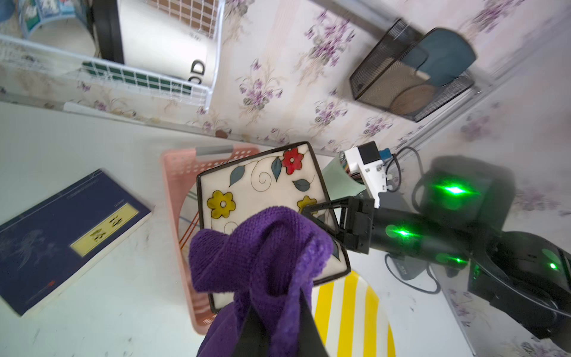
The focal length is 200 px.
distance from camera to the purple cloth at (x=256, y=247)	8 cm
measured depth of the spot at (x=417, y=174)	82 cm
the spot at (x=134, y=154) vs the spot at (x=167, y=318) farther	the spot at (x=134, y=154)
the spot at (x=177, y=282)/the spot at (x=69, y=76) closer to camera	the spot at (x=69, y=76)
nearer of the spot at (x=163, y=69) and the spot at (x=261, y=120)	the spot at (x=163, y=69)
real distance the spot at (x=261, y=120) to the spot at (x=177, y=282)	43 cm
